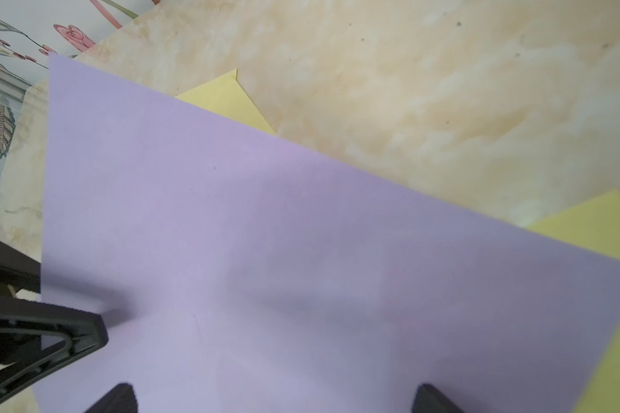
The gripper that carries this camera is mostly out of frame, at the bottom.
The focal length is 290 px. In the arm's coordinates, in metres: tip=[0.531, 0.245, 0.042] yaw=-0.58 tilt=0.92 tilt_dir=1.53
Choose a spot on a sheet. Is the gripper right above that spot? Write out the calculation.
Sheet: pixel (297, 289)
Where the gripper would land: (313, 393)
Offset right in the image ≈ -0.005 m
Offset up in the image ≈ 0.039 m
Image right, in the arm's axes = (cos(yaw), sin(yaw)) = (cos(-0.58), sin(-0.58)) = (0.836, -0.548)
Image up, in the arm's axes = (-sin(yaw), cos(yaw)) = (0.548, 0.836)
Move = offset right * image right + offset up * image up = -0.005 * (0.836, -0.548) + 0.039 * (0.548, 0.836) = (0.017, 0.035) m
New position = tip + move = (0.531, 0.245) + (0.017, 0.035) = (0.548, 0.280) m
Distance to move = sqrt(0.017^2 + 0.035^2) = 0.039 m
Lined up (within 0.02 m)? 0.039 >= 0.02, so no
